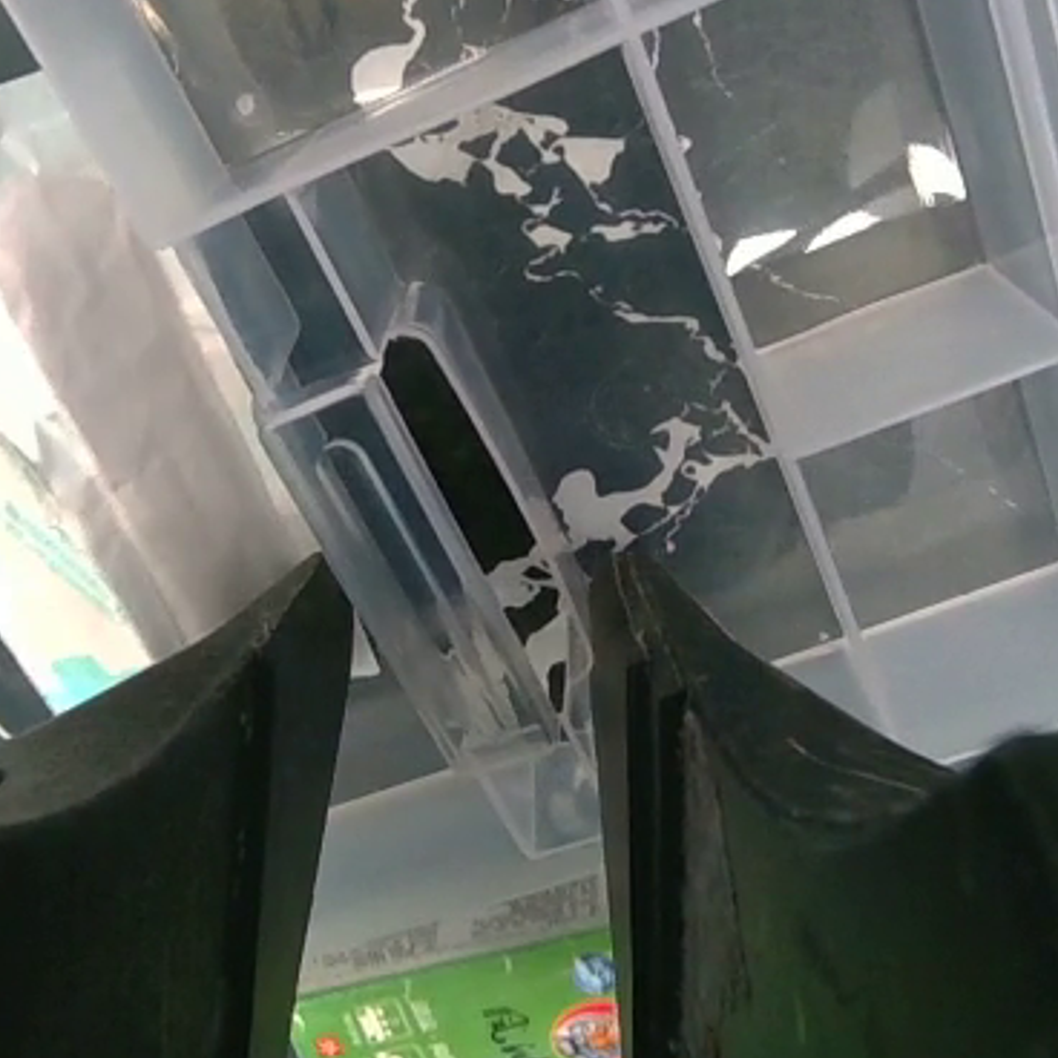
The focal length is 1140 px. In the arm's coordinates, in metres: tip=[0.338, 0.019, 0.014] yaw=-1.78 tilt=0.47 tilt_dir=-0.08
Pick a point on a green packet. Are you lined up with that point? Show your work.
Green packet: pixel (507, 1030)
Spot straight below the gripper: (469, 571)
Offset right in the image ~ 0.006 m
Offset up in the image ~ -0.063 m
Image right, in the arm's axes = (cos(yaw), sin(yaw)) = (cos(-1.78), sin(-1.78)) = (-0.208, -0.978)
Image up, in the arm's axes = (-sin(yaw), cos(yaw)) = (0.978, -0.208)
Move = offset right * image right + offset up * image up = 0.006 * (-0.208, -0.978) + (-0.063) * (0.978, -0.208) = (-0.063, 0.007) m
New position = tip + move = (0.338, 0.019) + (-0.063, 0.007) = (0.275, 0.026) m
Distance to move = sqrt((-0.063)**2 + 0.007**2) = 0.063 m
Lined up (within 0.02 m)? 0.063 >= 0.02, so no
